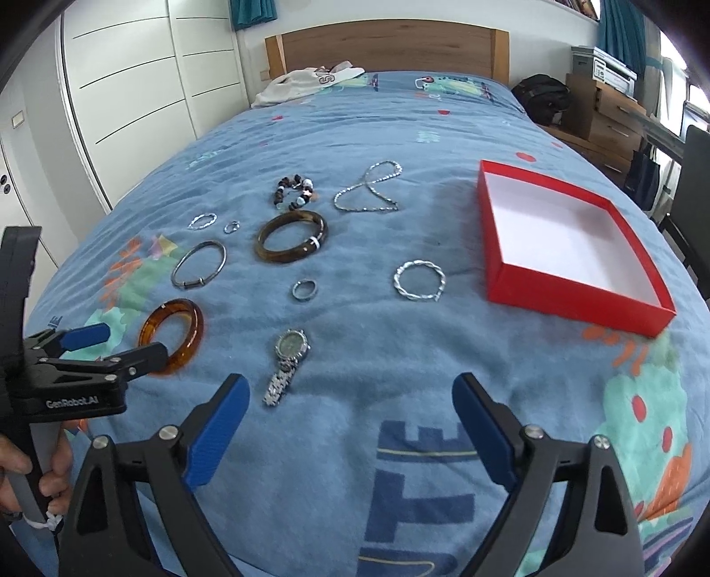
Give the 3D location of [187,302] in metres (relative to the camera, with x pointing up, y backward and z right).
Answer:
(-0.003, -0.221, -0.152)

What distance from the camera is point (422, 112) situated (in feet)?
2.096

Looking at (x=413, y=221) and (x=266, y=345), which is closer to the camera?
(x=266, y=345)

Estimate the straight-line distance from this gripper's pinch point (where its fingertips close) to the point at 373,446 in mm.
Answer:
48

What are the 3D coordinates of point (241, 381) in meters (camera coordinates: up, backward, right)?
(-0.036, -0.109, -0.048)

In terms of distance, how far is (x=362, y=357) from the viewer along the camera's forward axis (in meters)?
0.173

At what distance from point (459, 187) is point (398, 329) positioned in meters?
0.220

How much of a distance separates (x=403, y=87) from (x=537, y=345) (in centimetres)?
134.2

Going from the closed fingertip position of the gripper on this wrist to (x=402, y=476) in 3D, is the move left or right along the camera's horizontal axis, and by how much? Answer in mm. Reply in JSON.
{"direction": "right", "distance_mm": 27}

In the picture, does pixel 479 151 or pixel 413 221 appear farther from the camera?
pixel 479 151

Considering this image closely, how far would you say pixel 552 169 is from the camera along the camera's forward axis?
357 millimetres

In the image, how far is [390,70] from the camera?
122.1 cm

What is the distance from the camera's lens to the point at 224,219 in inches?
12.19

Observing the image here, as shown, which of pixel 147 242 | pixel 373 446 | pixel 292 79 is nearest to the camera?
pixel 373 446

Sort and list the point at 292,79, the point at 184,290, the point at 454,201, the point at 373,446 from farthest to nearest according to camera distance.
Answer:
the point at 292,79 → the point at 454,201 → the point at 184,290 → the point at 373,446

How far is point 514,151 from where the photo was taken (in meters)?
0.417

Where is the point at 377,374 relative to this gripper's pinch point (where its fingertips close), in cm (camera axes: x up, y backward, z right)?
(-1.0, -3.5, 1.5)

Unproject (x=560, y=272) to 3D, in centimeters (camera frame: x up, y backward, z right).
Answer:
(2.5, -20.1, 19.7)

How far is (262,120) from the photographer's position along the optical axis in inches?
29.73

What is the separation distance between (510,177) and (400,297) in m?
0.237

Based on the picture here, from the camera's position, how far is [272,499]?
121mm

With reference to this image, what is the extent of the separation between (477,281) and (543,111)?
1.629 metres

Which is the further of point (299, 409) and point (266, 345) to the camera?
point (266, 345)

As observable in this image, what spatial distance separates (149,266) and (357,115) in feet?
2.102

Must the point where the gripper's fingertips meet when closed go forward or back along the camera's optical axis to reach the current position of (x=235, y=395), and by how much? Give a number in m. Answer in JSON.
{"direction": "back", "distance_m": 0.030}

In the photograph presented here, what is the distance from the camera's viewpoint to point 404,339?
0.575 feet

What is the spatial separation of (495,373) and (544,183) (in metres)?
0.272
